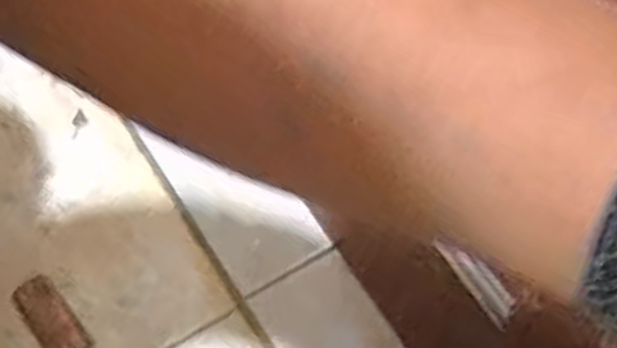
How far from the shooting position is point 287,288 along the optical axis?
0.766 m

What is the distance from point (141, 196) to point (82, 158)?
2.89 inches

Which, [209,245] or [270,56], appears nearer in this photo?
[270,56]

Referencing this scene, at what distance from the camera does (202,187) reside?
2.638ft

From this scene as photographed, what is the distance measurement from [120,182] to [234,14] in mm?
658

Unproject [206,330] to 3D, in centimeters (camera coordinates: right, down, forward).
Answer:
(-8.5, 13.1, 76.3)

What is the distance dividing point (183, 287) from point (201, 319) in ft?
0.105

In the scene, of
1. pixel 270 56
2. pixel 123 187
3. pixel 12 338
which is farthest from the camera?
pixel 123 187

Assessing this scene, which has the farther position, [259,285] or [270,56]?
[259,285]

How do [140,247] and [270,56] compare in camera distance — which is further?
[140,247]

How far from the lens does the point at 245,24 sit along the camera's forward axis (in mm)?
195

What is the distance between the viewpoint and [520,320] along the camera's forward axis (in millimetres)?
575

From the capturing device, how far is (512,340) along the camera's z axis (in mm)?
583

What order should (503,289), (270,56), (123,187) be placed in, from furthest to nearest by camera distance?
(123,187) > (503,289) > (270,56)

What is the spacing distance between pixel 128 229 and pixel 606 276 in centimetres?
66.8

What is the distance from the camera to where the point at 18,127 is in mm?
834

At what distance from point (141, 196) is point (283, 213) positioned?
0.443 ft

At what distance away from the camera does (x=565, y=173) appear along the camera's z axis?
0.545 feet

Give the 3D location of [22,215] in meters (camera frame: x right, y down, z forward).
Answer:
(-0.253, 0.036, 0.800)

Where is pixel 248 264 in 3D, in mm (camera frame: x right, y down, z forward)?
(-50, 76, 774)

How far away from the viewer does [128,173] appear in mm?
835

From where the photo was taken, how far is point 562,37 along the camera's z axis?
0.568 feet

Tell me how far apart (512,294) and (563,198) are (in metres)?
0.417
